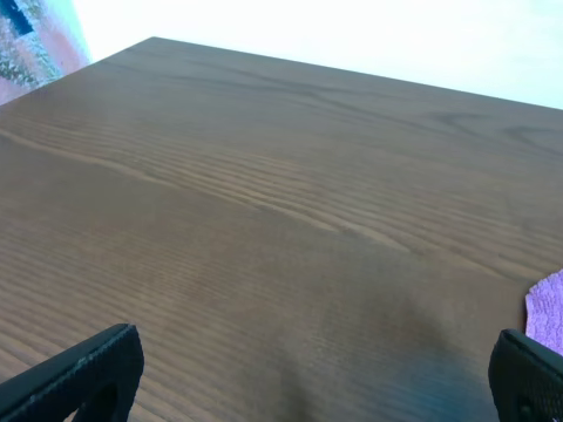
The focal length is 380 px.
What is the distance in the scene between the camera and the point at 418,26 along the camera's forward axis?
524 mm

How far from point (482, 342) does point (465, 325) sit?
0.016 metres

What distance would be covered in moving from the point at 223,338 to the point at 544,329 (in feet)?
0.727

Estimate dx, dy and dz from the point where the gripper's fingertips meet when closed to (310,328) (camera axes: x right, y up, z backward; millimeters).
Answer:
(13, -46, -163)

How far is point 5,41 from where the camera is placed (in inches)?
28.01

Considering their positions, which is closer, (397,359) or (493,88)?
(397,359)

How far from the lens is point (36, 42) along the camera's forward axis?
0.757 metres

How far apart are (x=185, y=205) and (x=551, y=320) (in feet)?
1.014

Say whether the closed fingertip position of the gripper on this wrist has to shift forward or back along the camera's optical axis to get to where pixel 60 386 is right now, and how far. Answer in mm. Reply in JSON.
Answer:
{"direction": "back", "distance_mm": 25}

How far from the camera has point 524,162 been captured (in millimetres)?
401

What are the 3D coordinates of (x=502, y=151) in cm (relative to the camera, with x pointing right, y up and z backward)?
(25.6, 6.9, -41.8)

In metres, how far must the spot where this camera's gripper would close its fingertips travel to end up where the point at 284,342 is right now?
0.165

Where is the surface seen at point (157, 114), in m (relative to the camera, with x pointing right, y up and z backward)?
(-0.153, 0.121, -0.489)

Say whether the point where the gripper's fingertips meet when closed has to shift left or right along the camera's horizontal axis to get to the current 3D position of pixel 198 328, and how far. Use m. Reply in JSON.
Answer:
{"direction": "left", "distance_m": 0.062}

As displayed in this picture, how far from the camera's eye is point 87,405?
0.084 metres

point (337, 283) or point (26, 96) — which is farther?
point (26, 96)

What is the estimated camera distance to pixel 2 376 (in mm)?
242

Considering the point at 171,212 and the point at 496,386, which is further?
the point at 171,212

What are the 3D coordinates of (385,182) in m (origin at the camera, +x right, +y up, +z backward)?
(0.105, 0.029, -0.378)

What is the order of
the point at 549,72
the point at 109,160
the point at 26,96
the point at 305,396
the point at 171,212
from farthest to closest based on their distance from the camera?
1. the point at 26,96
2. the point at 549,72
3. the point at 109,160
4. the point at 171,212
5. the point at 305,396

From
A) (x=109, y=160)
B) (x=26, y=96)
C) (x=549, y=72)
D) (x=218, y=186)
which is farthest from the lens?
(x=26, y=96)

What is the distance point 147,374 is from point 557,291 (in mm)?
297

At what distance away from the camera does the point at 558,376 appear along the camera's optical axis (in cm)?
6.6

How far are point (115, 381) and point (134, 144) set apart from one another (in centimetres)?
38.8

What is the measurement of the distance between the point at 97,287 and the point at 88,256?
0.037 meters

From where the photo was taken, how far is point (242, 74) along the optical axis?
584 millimetres

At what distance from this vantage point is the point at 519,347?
0.259ft
